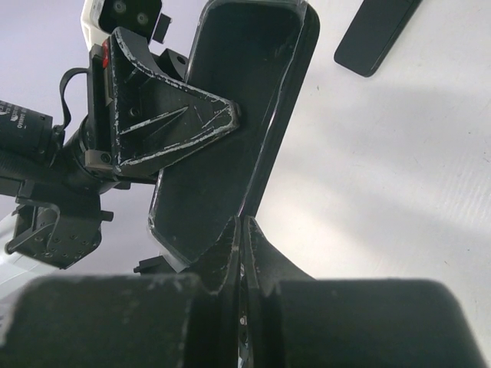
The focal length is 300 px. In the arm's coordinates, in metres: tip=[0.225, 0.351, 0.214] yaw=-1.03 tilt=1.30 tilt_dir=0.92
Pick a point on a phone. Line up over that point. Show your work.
Phone: at (379, 22)
Spot straight below the gripper: (432, 238)
Offset right in the picture ~ -0.018 m
Offset up in the picture ~ 0.243 m
Picture right, in the arm's axes = (cos(yaw), sin(yaw)) = (cos(-1.03), sin(-1.03)) = (0.515, -0.857)
Picture up, in the arm's axes = (-sin(yaw), cos(yaw)) = (0.857, 0.515)
Move = offset right * picture right + offset up * picture up = -0.018 * (0.515, -0.857) + 0.243 * (0.857, 0.515) = (0.199, 0.141) m
Goal = tip + move = (0.225, 0.351) + (0.199, 0.141) = (0.424, 0.492) m
Distance to move = sqrt(0.199**2 + 0.141**2) = 0.244 m
Already lined up (within 0.02 m)? 0.244 >= 0.02, so no
